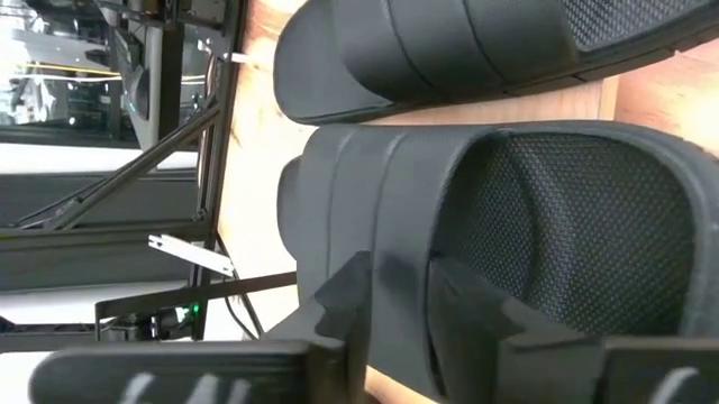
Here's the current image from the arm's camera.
what depth is the wide black strap at pixel (428, 49) at
Give it in centimetres.

11.1 centimetres

After a 6 centimetres push forward along its pointing axis, is the end effector still shy of the black slide at pixel (380, 57)? Return a boolean.

false

Gripper-to-black slide at pixel (380, 57) alignment offset, please. Give it in centimetres.

0.6 centimetres left and 5.8 centimetres up

side-to-side offset of the wide black strap at pixel (428, 49) from fingertips
Give it in centimetres.

0.8 centimetres right

